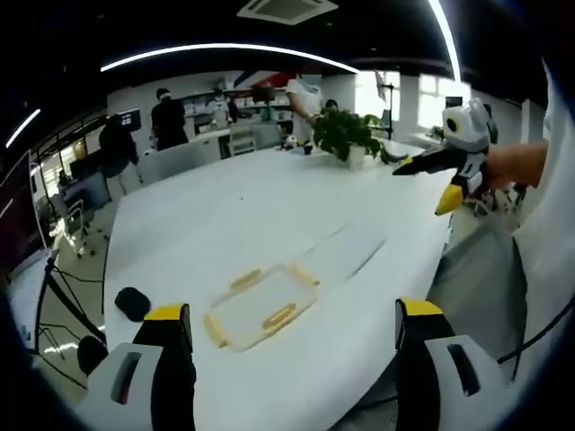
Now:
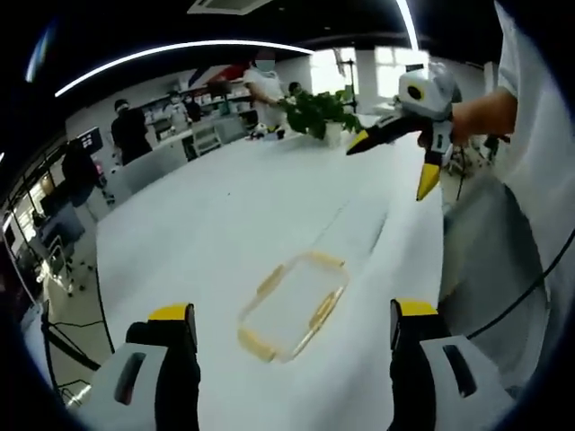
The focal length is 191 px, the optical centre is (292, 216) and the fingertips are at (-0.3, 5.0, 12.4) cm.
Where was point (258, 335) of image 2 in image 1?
[219, 323]
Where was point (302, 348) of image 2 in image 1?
[254, 345]
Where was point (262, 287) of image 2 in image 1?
[237, 284]
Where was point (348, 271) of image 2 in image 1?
[318, 291]
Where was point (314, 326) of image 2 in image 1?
[267, 328]
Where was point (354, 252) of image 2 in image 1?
[332, 275]
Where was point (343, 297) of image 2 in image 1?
[307, 312]
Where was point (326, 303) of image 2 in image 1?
[283, 312]
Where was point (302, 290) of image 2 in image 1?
[271, 296]
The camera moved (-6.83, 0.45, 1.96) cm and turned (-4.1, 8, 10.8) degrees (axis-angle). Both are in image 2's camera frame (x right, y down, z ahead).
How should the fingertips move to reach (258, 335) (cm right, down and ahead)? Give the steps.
In image 1: (219, 323)
Lens distortion: too large to triangulate
Estimated depth ≈ 23.1 cm
Right of the camera ≈ -4.9 cm
Down from the camera ≈ 17.0 cm
Offset = (right, down, depth) - fingertips = (-4.9, 17.0, 23.1) - (-0.3, 5.0, 12.4) = (-4.6, 12.0, 10.7) cm
Between the fingers? no
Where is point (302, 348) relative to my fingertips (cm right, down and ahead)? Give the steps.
In image 1: (254, 345)
Lens distortion: too large to triangulate
Estimated depth ≈ 21.1 cm
Right of the camera ≈ 1.3 cm
Down from the camera ≈ 17.8 cm
Offset = (right, down, depth) - fingertips = (1.3, 17.8, 21.1) - (-0.3, 5.0, 12.4) = (1.6, 12.8, 8.7) cm
Between the fingers? no
